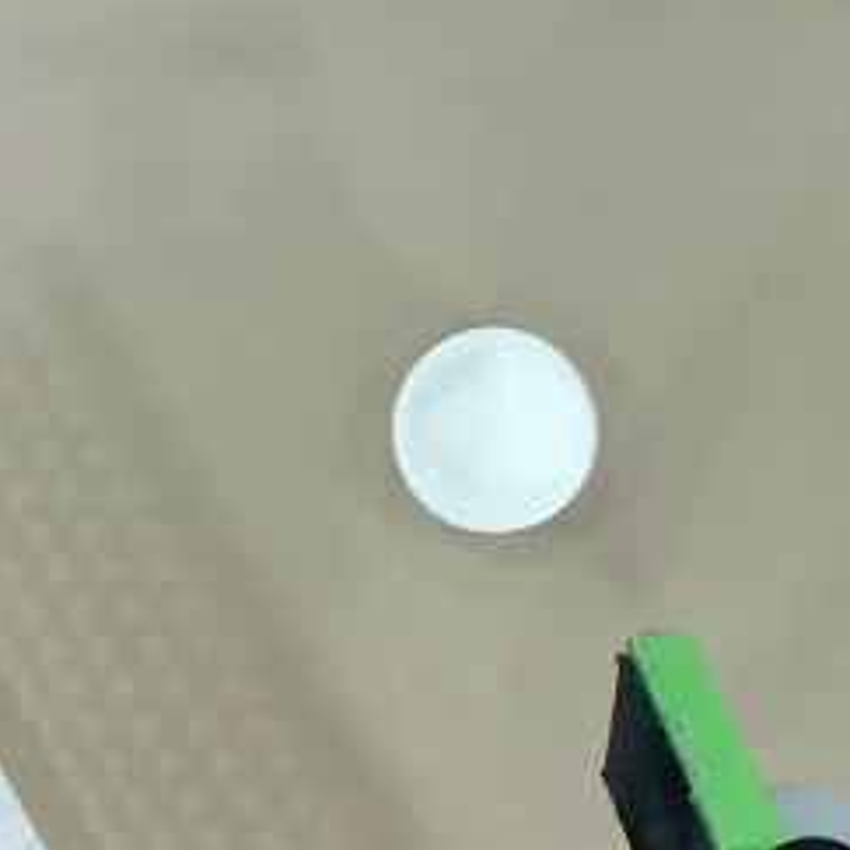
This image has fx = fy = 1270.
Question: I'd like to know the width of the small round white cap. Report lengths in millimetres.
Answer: 54 mm.

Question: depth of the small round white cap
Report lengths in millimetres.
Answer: 324 mm.

